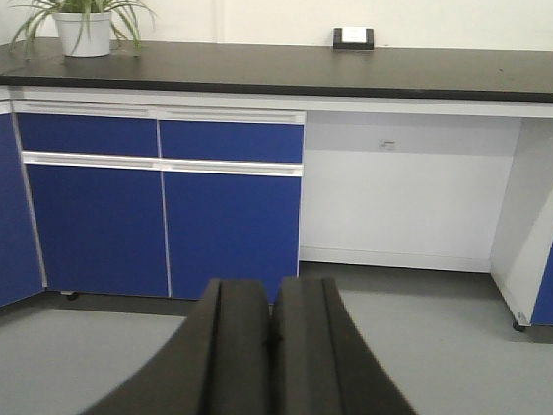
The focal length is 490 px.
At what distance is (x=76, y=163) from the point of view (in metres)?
1.337

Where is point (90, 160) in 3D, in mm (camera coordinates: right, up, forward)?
(-509, 130, 1332)

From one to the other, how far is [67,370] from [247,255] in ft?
1.853

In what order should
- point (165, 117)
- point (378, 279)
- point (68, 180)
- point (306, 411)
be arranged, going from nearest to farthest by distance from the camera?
point (306, 411), point (165, 117), point (68, 180), point (378, 279)

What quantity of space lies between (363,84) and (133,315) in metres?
0.986

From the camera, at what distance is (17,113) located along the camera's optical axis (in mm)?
1290

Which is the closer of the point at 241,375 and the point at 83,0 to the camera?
the point at 241,375

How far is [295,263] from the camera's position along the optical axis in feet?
4.658

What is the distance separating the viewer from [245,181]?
1.321 m

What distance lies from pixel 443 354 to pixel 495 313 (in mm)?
304

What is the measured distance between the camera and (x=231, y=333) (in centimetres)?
9.6

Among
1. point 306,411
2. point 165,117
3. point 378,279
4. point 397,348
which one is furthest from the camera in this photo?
point 378,279

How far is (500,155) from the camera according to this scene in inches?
62.33

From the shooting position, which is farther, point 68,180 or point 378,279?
point 378,279

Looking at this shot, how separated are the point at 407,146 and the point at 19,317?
1.333m

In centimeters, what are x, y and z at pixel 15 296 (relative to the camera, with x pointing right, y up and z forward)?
(-77.0, -26.1, 145.5)

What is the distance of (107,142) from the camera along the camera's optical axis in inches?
51.45

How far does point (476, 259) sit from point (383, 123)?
609 mm

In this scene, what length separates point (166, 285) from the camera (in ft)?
4.860

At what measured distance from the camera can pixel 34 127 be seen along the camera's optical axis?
4.278ft

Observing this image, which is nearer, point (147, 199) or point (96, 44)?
point (147, 199)

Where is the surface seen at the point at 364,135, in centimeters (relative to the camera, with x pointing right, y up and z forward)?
(28.9, 23.7, 159.8)

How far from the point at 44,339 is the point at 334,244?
980mm
